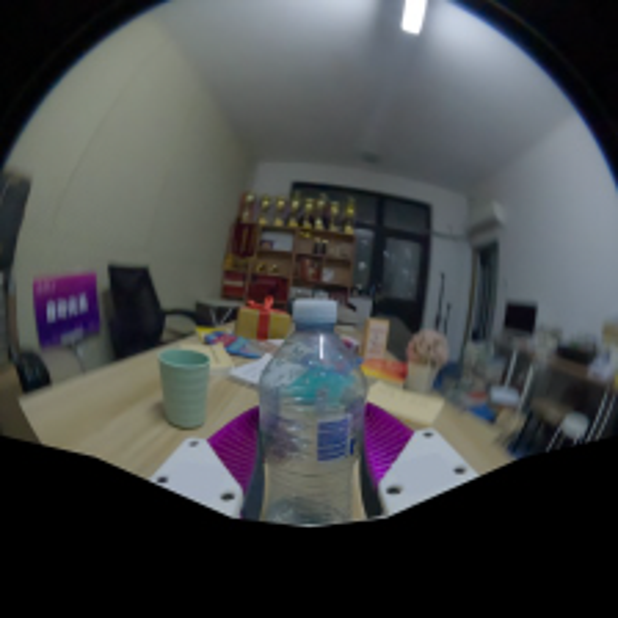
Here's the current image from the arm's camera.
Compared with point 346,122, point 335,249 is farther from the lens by 3.7 feet.
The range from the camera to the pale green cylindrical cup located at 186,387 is 0.9 feet.
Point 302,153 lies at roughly 9.9 feet from the camera.
